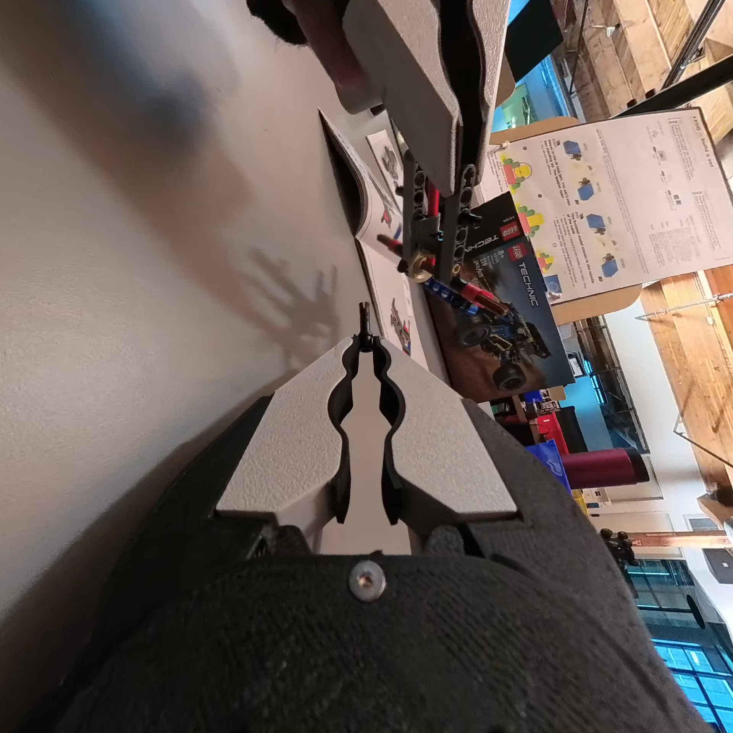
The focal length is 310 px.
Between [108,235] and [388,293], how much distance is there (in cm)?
23.2

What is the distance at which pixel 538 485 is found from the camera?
6.9 cm

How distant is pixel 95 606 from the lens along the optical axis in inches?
2.85

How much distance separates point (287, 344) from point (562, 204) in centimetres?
56.1

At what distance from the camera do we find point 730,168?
281.3cm

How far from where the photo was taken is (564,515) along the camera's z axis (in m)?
0.06

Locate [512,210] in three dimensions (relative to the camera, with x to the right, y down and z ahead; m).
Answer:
(0.188, -0.201, 0.397)

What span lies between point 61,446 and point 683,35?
260.68 inches

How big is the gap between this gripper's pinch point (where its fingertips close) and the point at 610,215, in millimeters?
579

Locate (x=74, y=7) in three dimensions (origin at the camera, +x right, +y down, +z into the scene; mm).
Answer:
(-103, -126, 108)

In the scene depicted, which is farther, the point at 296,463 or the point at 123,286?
the point at 123,286

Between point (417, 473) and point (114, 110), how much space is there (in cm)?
16.0

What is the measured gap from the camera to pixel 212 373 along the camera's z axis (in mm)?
116

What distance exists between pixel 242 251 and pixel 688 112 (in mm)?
831

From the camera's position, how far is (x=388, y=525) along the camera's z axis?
0.19 meters

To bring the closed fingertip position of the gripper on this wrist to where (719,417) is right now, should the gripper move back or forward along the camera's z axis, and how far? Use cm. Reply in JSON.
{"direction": "forward", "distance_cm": 479.8}

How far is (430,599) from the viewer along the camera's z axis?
0.05m

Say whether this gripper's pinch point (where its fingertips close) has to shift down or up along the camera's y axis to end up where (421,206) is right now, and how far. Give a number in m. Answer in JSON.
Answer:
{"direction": "up", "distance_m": 0.064}

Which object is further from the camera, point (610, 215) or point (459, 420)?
point (610, 215)

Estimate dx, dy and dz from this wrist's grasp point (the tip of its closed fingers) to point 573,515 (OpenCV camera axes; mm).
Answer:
(43, 45, -90)

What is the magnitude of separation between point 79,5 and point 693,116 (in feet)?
2.81

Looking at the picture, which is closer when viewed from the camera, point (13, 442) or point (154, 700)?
point (154, 700)

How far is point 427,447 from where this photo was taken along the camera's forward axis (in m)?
0.08

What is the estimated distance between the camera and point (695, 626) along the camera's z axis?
15.861 ft

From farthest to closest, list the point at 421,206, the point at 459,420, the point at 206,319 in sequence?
the point at 421,206
the point at 206,319
the point at 459,420

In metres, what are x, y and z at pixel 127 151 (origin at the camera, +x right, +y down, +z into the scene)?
(-0.086, -0.077, 0.111)

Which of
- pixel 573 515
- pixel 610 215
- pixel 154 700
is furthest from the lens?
pixel 610 215
